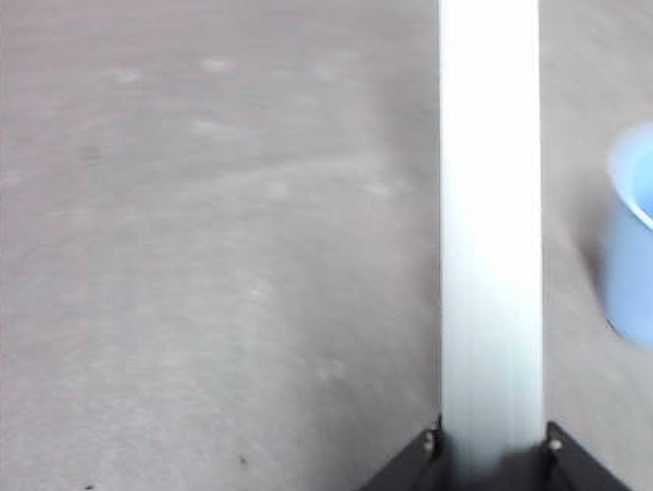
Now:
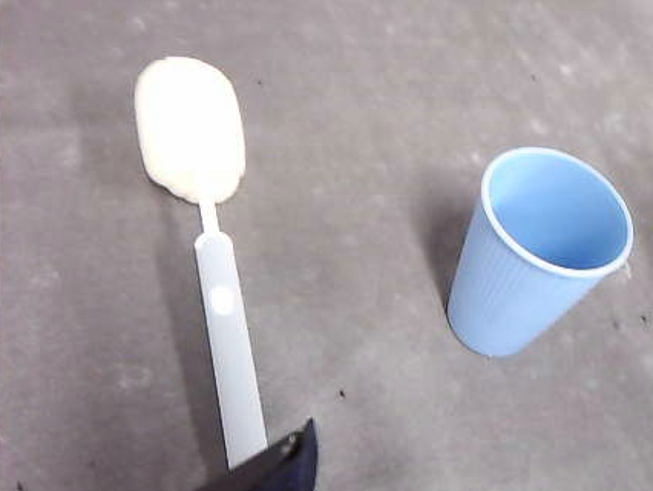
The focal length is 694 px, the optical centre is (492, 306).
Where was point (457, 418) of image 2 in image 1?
[618, 406]
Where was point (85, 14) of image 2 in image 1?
[282, 70]
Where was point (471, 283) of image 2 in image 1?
[623, 273]
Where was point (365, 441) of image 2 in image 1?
hidden
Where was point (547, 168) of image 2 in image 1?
out of view
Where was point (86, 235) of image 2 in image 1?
[290, 254]
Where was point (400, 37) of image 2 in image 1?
[552, 52]
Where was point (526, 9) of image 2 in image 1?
out of view
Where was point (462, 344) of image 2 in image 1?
[620, 336]
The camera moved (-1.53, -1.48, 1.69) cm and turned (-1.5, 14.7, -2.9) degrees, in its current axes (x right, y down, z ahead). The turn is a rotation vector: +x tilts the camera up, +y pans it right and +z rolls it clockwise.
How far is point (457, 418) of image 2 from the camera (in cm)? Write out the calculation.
Same point in image 1: (618, 406)
Lens distortion: small
Corrected for the turn = (618, 406) rotated by (1.5, -14.7, 2.9) degrees = (434, 388)
Parallax in y = 388 - 418 = -30 px
Pixels from centre = 388 - 306 = 82 px
Depth = (focal length * move down - pixels from centre * move ahead) / parallax = (694 * (-1.48) - 82 * 1.69) / (-30) = (-1027.12 - 138.58) / (-30) = -1165.7 / (-30) = 38.9 cm
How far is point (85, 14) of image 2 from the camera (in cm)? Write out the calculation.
Same point in image 1: (282, 70)
Lens distortion: small
Corrected for the turn = (282, 70) rotated by (1.5, -14.7, 2.9) degrees = (78, 3)
Parallax in y = 3 - 14 = -11 px
Pixels from centre = 3 - 306 = -303 px
Depth = (focal length * move down - pixels from centre * move ahead) / parallax = (694 * (-1.48) - (-303) * 1.69) / (-11) = (-1027.12 - (-512.07)) / (-11) = -515.05 / (-11) = 46.8 cm
